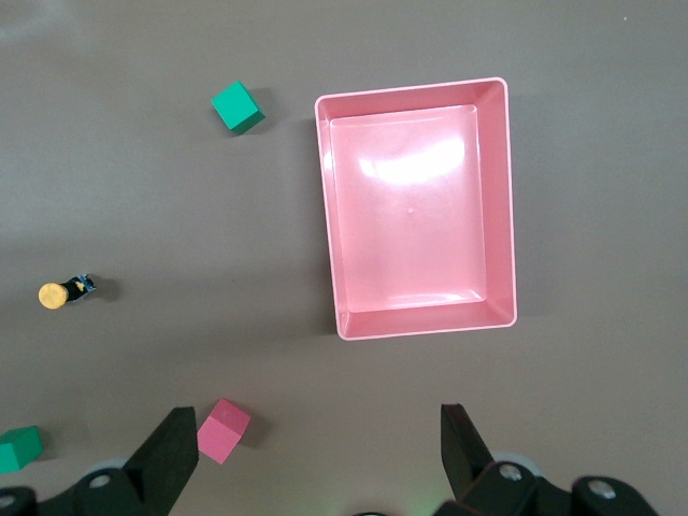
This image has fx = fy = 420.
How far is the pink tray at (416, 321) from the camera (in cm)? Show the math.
Real size ~ 32.6 cm
Edge pixels: (410, 87), (432, 332)
Size in pixels = sqrt((432 - 410)**2 + (332 - 87)**2) = 246 px
Depth = focal length * real size / size in pixels = 420 * 32.6 / 246 = 55.7 cm
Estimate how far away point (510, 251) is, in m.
0.543
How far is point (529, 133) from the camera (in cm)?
61.3
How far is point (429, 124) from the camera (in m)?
0.613
